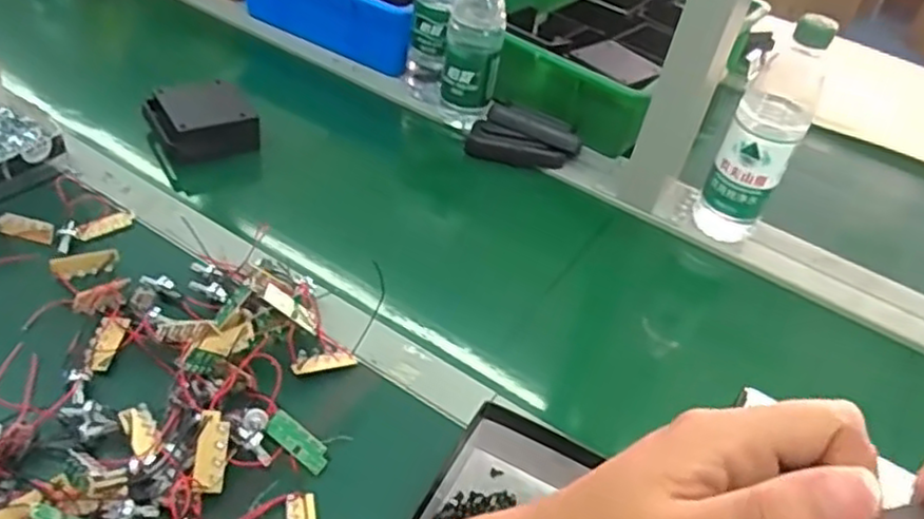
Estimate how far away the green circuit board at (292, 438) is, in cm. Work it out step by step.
Opposite edges: (269, 418), (326, 466)
Real span ≈ 4.9 cm
Span in the image = √((326 − 269)² + (466 − 418)²) = 75 px
Focal length ≈ 720 px
Depth = focal length × real span / span in the image = 720 × 4.9 / 75 = 47.0 cm
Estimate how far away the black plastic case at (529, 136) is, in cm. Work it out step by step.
Opposite edges: (472, 126), (580, 150)
Real span ≈ 12.2 cm
Span in the image = √((580 − 472)² + (150 − 126)²) = 111 px
Depth = focal length × real span / span in the image = 720 × 12.2 / 111 = 79.1 cm
